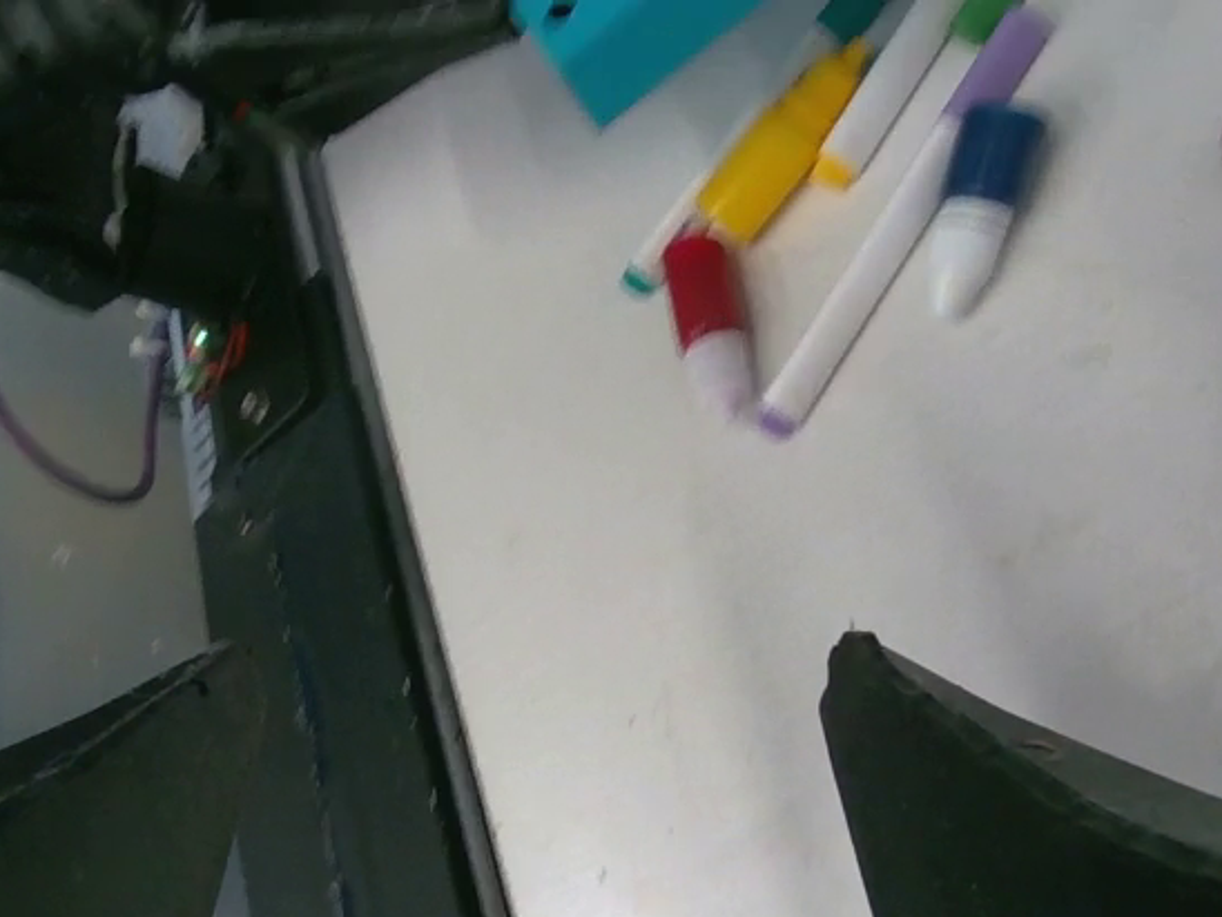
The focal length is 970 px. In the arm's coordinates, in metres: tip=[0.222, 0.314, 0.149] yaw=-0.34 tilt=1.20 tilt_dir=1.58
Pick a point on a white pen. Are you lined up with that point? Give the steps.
White pen: pixel (1017, 43)
Spot straight below the gripper: (884, 685)
Error right in the picture: about 0.050 m
Error up in the picture: about 0.157 m
Picture right, in the arm's axes = (cos(yaw), sin(yaw)) = (cos(-0.34), sin(-0.34)) = (0.943, -0.333)
Picture up, in the arm's axes = (-sin(yaw), cos(yaw)) = (0.333, 0.943)
Move = error right * picture right + error up * picture up = 0.050 * (0.943, -0.333) + 0.157 * (0.333, 0.943) = (0.099, 0.131) m
New position = tip + move = (0.222, 0.314) + (0.099, 0.131) = (0.321, 0.445) m
Distance to move = sqrt(0.099^2 + 0.131^2) = 0.164 m
Lined up (within 0.02 m)? 0.164 >= 0.02, so no
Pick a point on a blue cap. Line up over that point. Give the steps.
Blue cap: pixel (1004, 132)
Spot straight below the gripper: (884, 685)
Error right in the picture: about 0.046 m
Error up in the picture: about 0.127 m
Picture right, in the arm's axes = (cos(yaw), sin(yaw)) = (cos(-0.34), sin(-0.34)) = (0.943, -0.333)
Picture up, in the arm's axes = (-sin(yaw), cos(yaw)) = (0.333, 0.943)
Move = error right * picture right + error up * picture up = 0.046 * (0.943, -0.333) + 0.127 * (0.333, 0.943) = (0.086, 0.104) m
New position = tip + move = (0.222, 0.314) + (0.086, 0.104) = (0.308, 0.418) m
Distance to move = sqrt(0.086^2 + 0.104^2) = 0.135 m
Lined up to begin with (within 0.02 m)? 0.135 >= 0.02, so no
